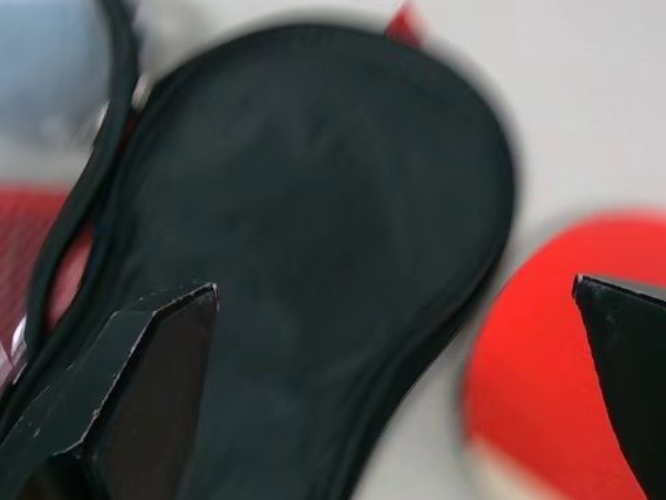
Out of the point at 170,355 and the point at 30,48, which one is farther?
the point at 30,48

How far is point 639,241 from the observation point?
22.5 cm

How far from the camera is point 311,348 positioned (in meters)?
0.212

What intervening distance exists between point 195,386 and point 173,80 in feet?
0.679

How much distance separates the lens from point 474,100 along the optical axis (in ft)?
0.835

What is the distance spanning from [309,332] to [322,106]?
108 mm

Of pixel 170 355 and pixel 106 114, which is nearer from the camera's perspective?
pixel 170 355

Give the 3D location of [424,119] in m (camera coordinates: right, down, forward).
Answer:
(0.042, -0.061, 0.250)

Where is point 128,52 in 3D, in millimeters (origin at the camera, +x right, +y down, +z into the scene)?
(-92, -88, 239)

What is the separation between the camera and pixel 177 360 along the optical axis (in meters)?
0.082

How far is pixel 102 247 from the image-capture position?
0.721 feet

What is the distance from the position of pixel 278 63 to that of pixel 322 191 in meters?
0.074

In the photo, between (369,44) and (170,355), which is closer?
(170,355)

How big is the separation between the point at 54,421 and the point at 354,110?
21.4 centimetres

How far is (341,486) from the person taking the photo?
0.640 feet

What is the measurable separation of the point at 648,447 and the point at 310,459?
5.50 inches

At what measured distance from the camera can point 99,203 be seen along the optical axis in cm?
22.6

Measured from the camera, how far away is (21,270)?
0.219m

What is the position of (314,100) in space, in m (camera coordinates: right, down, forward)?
(-0.009, -0.071, 0.255)

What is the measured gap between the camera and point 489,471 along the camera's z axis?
0.194 metres

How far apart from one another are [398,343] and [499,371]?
0.131ft
